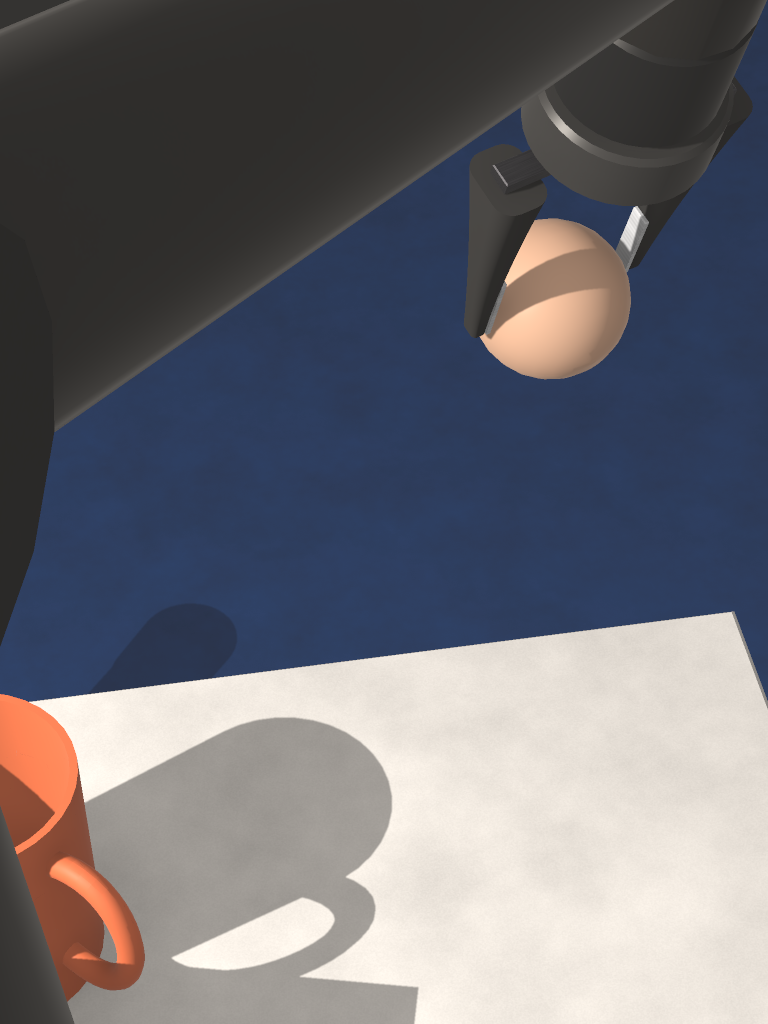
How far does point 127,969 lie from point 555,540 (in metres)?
1.311

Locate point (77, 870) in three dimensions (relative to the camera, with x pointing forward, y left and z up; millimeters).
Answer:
(792, 108, -126)

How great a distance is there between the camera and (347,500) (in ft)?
6.976

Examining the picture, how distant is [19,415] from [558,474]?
1.848 metres

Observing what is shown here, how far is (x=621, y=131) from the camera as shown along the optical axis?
0.781m

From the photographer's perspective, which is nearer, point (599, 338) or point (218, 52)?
point (218, 52)

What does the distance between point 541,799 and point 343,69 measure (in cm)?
55.0

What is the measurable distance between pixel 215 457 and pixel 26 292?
6.122 feet

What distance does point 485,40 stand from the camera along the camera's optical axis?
468 mm

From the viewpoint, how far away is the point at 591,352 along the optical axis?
921mm

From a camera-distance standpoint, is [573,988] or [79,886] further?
[573,988]

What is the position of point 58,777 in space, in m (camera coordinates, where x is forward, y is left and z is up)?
(0.845, 0.122, -0.100)

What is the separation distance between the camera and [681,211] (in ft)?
7.999

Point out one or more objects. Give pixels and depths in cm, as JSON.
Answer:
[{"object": "ball", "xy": [560, 302], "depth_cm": 90.6}]

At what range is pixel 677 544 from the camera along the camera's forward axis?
2.082 meters

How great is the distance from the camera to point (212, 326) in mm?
2307

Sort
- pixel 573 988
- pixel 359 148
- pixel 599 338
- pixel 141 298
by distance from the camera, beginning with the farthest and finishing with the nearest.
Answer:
1. pixel 599 338
2. pixel 573 988
3. pixel 359 148
4. pixel 141 298

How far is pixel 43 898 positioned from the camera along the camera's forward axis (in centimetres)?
80.7
